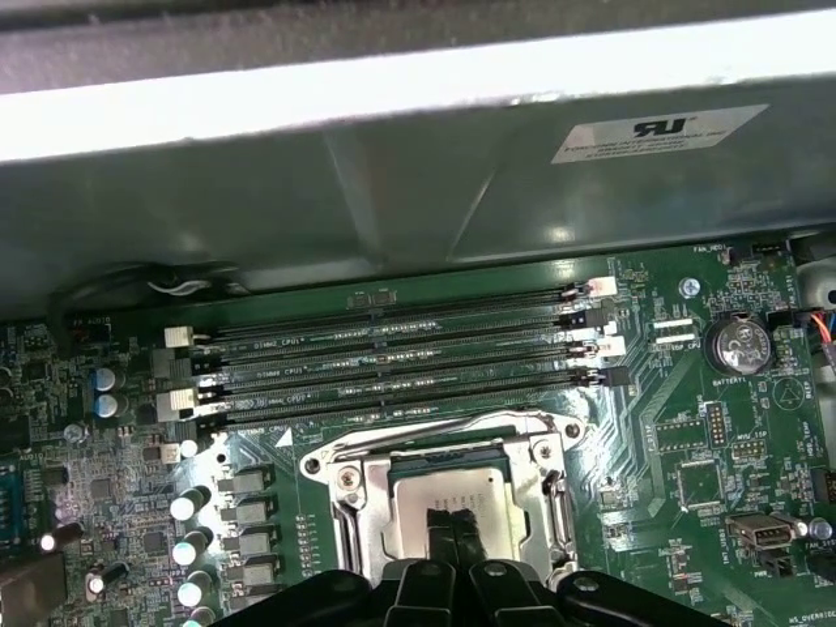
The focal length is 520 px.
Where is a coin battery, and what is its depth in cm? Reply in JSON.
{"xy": [734, 345], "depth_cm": 18.7}
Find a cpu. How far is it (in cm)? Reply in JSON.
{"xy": [460, 502], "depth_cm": 17.9}
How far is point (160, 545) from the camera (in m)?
0.18
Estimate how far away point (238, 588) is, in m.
0.18
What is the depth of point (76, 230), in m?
0.11
